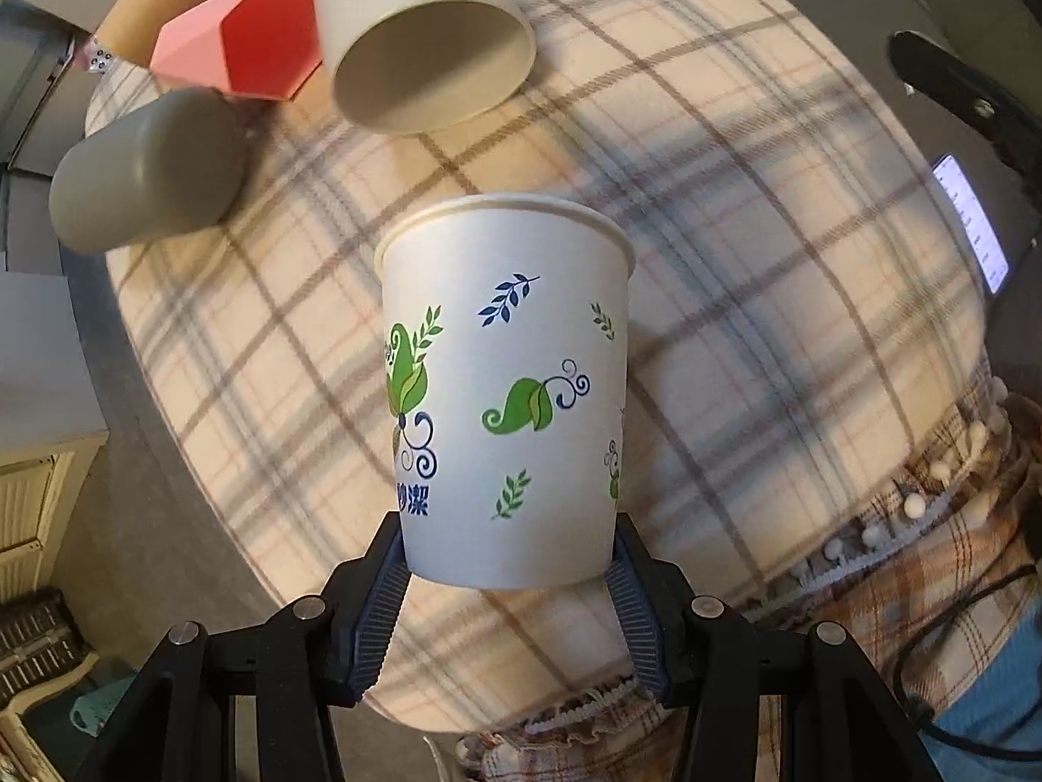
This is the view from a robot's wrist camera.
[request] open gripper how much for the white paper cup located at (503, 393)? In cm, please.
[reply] That'd be about 5 cm.
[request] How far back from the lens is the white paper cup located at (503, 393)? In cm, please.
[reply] The white paper cup located at (503, 393) sits about 9 cm away.
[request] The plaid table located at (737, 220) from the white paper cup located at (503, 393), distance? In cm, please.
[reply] My estimate is 12 cm.
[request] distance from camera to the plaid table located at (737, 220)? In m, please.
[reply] Roughly 0.14 m from the viewpoint.
